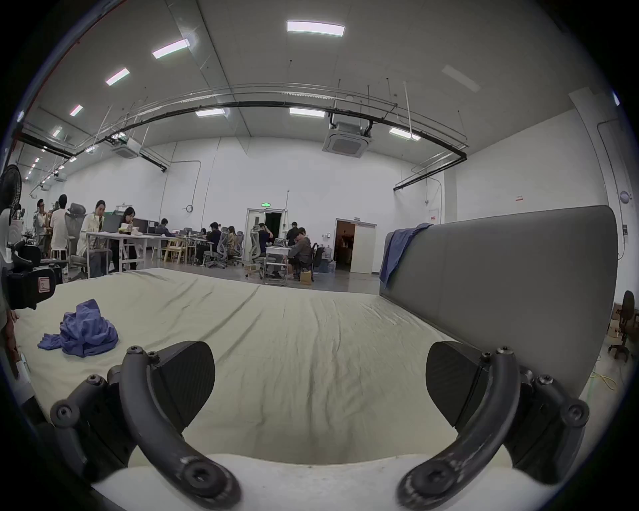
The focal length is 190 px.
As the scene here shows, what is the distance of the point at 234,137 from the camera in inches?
262.21

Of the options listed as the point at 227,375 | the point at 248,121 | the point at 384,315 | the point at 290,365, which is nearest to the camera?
the point at 227,375

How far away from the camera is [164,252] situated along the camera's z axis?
447.1 cm

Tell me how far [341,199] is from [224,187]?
4800mm

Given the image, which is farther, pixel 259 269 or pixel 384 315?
pixel 259 269

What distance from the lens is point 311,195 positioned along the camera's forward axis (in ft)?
23.456

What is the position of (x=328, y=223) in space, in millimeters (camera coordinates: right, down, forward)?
(341, -1270, 7271)

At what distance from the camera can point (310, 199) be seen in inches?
281.58

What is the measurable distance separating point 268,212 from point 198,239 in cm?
313.8

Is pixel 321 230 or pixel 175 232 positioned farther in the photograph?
pixel 321 230

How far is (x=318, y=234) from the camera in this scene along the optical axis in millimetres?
7254

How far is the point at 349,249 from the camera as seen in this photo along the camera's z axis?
7.561m

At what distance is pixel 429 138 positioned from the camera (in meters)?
3.367

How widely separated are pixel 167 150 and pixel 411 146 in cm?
1094.4

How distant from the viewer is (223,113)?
4.708 metres

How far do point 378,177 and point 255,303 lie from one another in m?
7.881

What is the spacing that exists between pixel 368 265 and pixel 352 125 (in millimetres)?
5364

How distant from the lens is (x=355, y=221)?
737.2 centimetres

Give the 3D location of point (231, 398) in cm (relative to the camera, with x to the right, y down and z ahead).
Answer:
(-17.6, 28.5, 28.0)

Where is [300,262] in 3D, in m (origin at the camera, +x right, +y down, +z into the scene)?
(-0.440, 0.169, 4.411)

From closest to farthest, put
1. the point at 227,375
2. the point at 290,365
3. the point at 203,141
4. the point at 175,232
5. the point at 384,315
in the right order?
the point at 227,375 < the point at 290,365 < the point at 384,315 < the point at 175,232 < the point at 203,141

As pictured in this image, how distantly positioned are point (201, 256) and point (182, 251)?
0.733 metres

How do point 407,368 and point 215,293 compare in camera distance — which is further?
point 215,293
